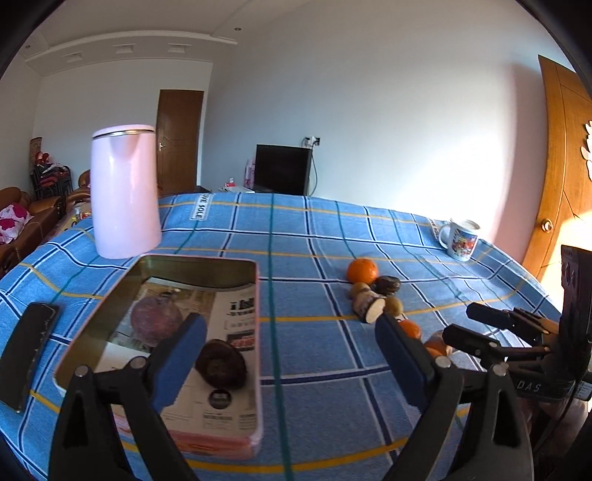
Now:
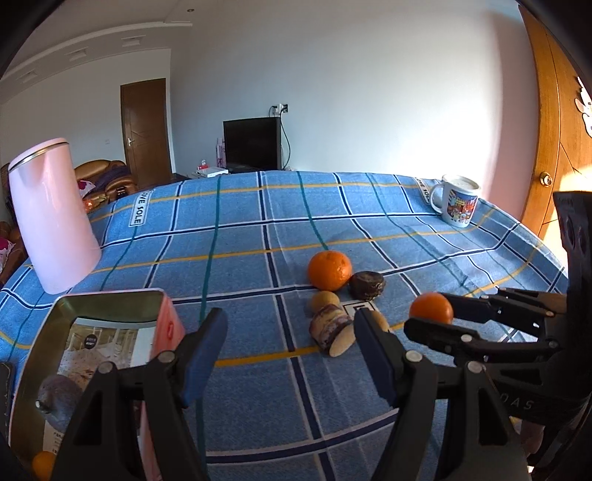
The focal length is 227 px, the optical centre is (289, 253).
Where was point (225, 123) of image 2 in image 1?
[258, 146]
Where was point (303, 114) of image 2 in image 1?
[332, 150]
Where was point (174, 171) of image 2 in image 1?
[198, 184]
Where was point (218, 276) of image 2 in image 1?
[279, 266]
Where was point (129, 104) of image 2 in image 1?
[165, 109]
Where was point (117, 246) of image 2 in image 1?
[178, 233]
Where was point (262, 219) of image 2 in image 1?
[307, 233]
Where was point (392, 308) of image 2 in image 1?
[404, 302]
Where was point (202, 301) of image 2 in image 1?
[269, 280]
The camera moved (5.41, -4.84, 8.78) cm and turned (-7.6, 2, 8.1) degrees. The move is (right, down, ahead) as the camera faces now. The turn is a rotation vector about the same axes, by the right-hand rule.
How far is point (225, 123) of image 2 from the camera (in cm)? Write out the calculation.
Match in image 1: (258, 146)
Lens distortion: too large to triangulate
Estimated depth ≈ 179.6 cm
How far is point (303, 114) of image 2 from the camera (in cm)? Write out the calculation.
Match in image 1: (332, 150)
Lens distortion: too large to triangulate
Estimated depth ≈ 140.2 cm
